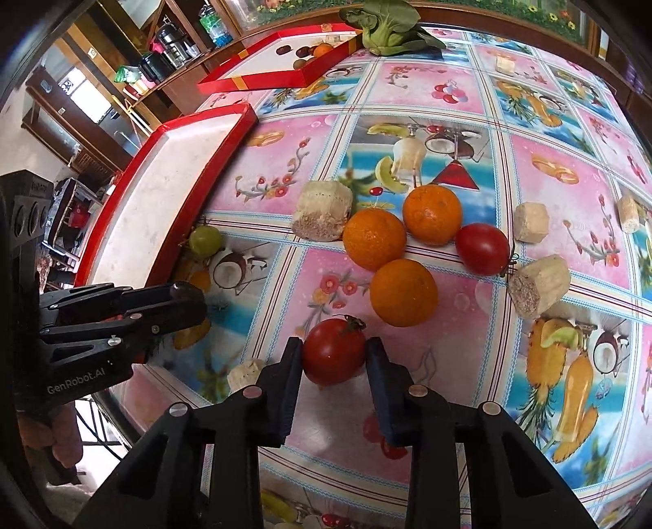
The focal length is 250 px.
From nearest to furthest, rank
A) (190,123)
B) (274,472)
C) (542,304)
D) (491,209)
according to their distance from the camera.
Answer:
(542,304) → (274,472) → (491,209) → (190,123)

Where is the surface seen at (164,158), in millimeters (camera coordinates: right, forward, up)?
(-244, 273, 176)

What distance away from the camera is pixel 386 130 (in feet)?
0.62

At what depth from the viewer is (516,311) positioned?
4.67 inches

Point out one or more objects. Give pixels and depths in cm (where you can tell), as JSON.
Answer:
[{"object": "red tomato", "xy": [334, 357], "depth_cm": 10.3}, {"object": "leafy green vegetable", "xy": [387, 24]}]

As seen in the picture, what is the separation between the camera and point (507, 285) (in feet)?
0.41

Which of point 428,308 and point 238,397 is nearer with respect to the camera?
point 238,397

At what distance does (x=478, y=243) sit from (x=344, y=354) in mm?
89

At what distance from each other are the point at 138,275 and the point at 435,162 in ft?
0.98

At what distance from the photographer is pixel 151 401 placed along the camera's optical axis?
0.16 meters

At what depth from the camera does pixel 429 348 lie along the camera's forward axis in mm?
127

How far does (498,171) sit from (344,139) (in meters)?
0.13

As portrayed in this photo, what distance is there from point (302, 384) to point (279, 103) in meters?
0.31

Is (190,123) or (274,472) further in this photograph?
(190,123)

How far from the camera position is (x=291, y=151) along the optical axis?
0.691 ft

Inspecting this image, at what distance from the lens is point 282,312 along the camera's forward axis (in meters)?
0.16

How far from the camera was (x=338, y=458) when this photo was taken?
0.12m

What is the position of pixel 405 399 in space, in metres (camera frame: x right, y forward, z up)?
(0.024, 0.074, -0.040)
